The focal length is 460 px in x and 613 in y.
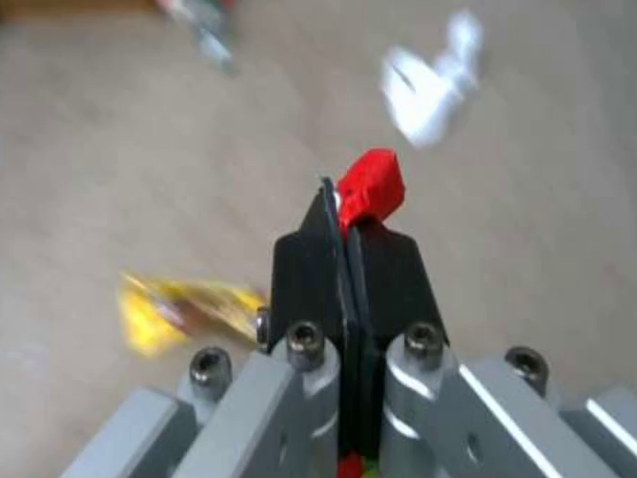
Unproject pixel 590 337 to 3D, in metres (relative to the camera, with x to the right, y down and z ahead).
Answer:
(0.249, 0.068, 0.433)

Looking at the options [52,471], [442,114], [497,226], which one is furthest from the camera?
[442,114]

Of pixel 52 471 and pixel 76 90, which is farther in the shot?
pixel 76 90

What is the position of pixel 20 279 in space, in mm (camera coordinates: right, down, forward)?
(-382, 39, 579)

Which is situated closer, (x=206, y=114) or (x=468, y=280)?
(x=468, y=280)

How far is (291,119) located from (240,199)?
139 mm

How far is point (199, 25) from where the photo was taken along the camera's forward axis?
2.697 feet

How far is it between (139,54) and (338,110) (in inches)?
16.82

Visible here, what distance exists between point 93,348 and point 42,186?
287 millimetres

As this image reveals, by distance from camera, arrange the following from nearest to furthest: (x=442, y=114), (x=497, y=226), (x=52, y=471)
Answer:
(x=52, y=471) < (x=497, y=226) < (x=442, y=114)

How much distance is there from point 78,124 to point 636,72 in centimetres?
84.6

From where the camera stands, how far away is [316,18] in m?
0.853

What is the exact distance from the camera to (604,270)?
470 mm

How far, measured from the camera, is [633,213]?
19.91 inches

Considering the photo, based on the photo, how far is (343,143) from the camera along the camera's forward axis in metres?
0.638

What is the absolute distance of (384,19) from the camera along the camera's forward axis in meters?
0.818

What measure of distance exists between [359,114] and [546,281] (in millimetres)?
310

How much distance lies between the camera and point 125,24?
94.8 cm

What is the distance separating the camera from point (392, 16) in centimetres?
81.8

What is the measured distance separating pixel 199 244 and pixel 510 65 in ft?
1.592

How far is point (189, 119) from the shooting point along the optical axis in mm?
725

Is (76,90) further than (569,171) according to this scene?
Yes

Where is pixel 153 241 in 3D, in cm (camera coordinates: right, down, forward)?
(-21.1, 0.3, 58.4)
